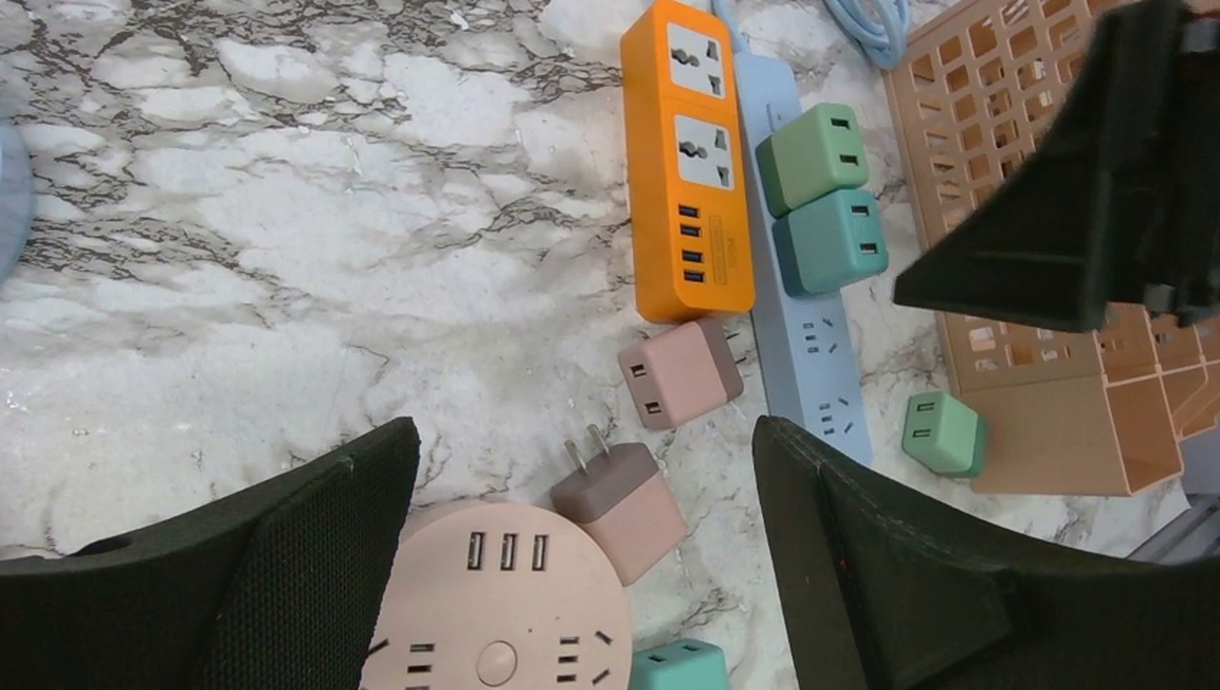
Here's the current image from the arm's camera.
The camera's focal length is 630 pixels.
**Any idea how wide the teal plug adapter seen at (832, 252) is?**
Roughly 5.0 centimetres.

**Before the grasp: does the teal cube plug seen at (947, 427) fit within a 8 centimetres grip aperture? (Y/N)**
Y.

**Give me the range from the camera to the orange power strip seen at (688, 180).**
Roughly 29.2 centimetres.

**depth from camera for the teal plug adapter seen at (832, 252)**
Roughly 29.3 centimetres.

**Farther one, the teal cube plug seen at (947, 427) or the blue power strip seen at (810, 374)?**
The teal cube plug.

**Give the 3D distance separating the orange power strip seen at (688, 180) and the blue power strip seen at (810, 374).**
Roughly 11.6 centimetres.

